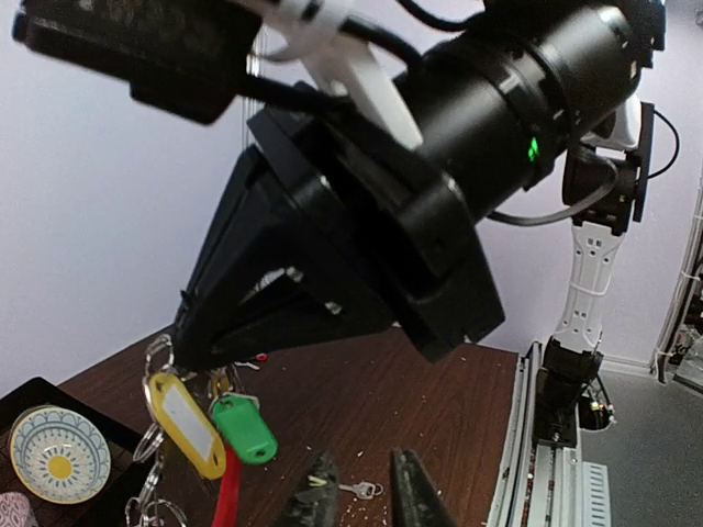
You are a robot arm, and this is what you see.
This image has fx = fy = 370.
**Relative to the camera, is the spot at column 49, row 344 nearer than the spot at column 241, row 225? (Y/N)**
N

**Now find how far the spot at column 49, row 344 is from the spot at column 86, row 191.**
~27.8 cm

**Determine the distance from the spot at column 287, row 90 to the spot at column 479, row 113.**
~5.0 cm

